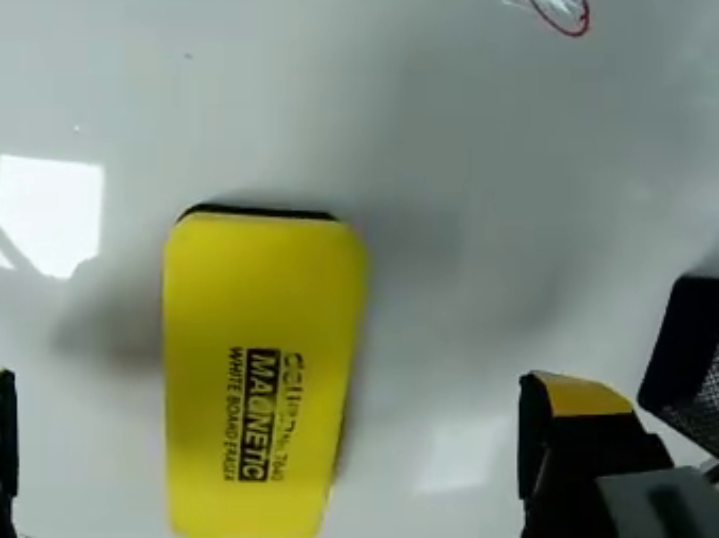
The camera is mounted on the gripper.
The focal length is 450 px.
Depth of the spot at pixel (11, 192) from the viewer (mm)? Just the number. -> 104
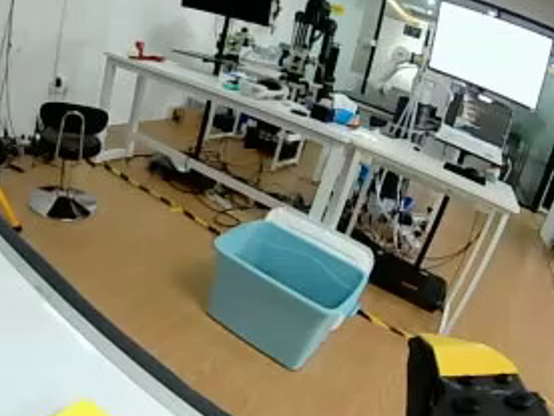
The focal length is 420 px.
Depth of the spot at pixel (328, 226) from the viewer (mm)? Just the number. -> 2027
